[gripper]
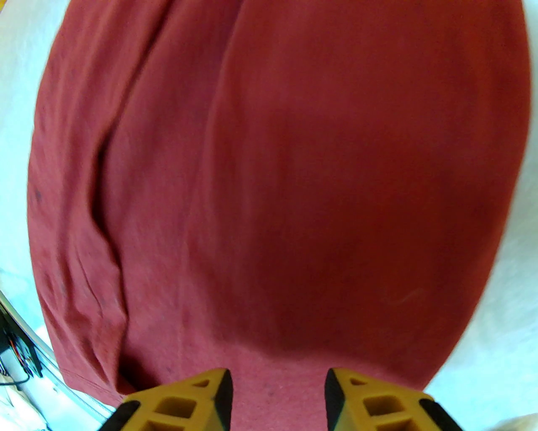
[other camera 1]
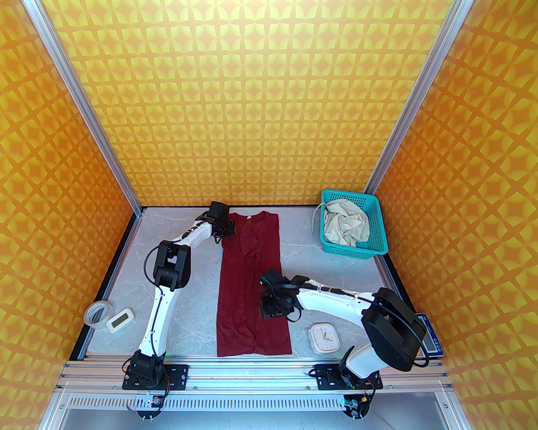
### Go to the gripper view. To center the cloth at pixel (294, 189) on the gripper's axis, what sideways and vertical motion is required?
Right: 0.01 metres and up: 0.05 metres.

